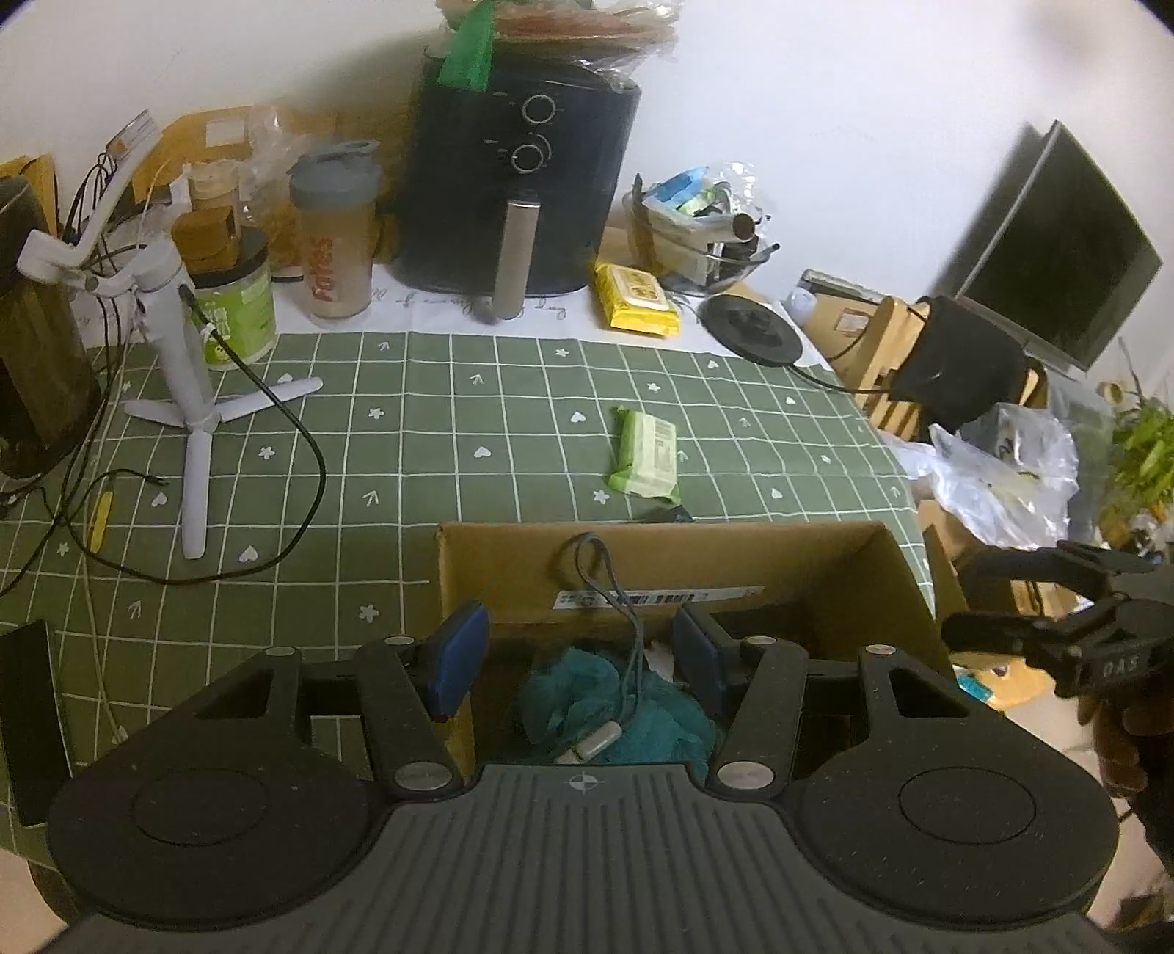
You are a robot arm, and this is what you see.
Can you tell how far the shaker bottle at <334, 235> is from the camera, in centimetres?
The shaker bottle at <334, 235> sits about 43.6 cm away.
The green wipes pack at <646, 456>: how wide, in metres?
It's about 0.057 m across.
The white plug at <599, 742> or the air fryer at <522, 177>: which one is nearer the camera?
It looks like the white plug is nearer.
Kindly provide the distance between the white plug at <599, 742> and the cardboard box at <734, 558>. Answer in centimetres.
roughly 12.2 cm
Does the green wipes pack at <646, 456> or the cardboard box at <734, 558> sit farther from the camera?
The green wipes pack is farther.
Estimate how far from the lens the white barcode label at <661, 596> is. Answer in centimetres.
That's 29.7 cm.
